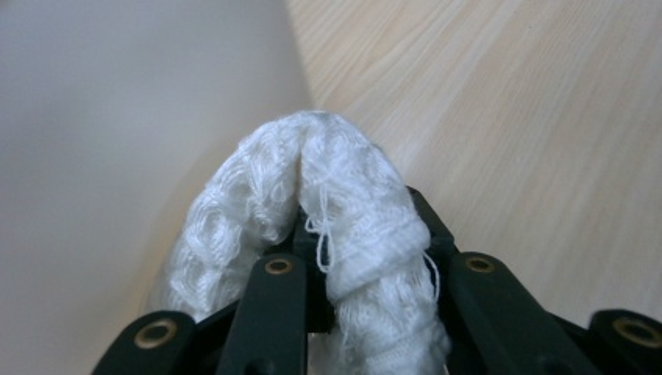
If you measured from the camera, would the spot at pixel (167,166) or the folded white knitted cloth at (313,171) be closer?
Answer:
folded white knitted cloth at (313,171)
